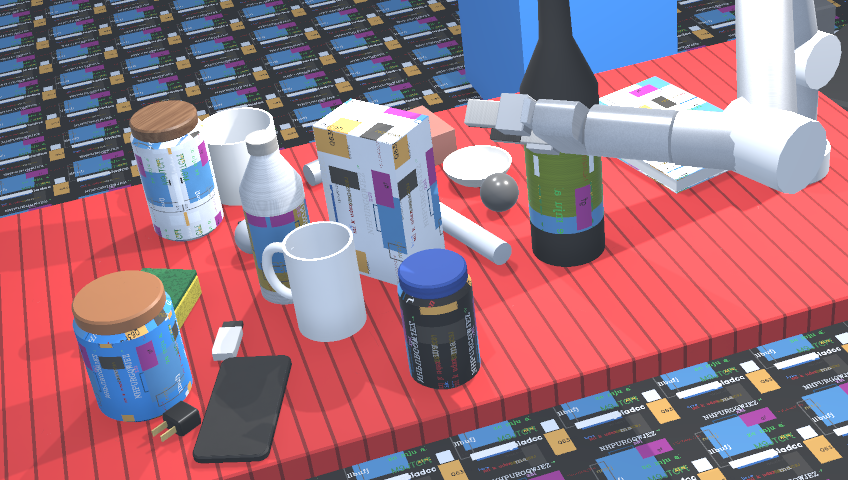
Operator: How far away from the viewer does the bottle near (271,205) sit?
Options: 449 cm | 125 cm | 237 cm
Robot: 125 cm
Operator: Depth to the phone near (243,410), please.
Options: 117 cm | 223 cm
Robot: 117 cm
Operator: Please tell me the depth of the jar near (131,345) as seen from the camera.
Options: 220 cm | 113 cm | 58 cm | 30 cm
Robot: 113 cm
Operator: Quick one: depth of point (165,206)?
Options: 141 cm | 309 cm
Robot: 141 cm
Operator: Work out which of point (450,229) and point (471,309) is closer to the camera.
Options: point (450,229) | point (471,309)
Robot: point (471,309)
